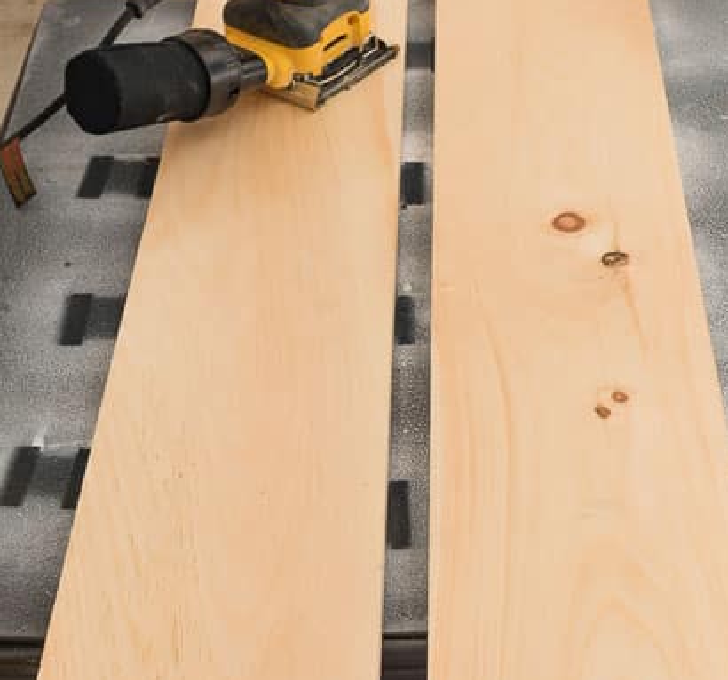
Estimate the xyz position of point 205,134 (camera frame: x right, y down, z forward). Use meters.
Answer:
(-0.13, -0.17, 1.28)

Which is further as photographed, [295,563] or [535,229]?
[535,229]

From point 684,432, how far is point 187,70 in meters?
0.53

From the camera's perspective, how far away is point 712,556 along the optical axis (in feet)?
2.85

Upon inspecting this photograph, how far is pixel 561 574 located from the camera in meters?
0.87

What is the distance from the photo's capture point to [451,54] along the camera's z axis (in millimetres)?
1356

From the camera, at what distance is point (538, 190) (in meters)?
1.18

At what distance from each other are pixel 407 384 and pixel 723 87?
1.62 feet

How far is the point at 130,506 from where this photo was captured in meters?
0.94

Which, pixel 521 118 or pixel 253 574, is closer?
pixel 253 574

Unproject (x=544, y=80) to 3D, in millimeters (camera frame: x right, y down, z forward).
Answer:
(158, -227, 1313)

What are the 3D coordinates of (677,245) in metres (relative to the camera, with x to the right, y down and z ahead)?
(0.23, -0.07, 1.11)

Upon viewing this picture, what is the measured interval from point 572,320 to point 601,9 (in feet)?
1.54

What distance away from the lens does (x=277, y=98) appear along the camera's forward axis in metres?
1.32

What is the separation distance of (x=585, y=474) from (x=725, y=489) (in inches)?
3.4

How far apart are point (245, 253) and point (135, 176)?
0.67ft

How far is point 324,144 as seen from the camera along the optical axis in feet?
4.12

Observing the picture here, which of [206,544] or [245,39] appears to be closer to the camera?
[206,544]

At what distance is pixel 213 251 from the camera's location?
3.76 feet

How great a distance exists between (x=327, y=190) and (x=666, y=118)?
0.30 m

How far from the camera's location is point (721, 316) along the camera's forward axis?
111cm
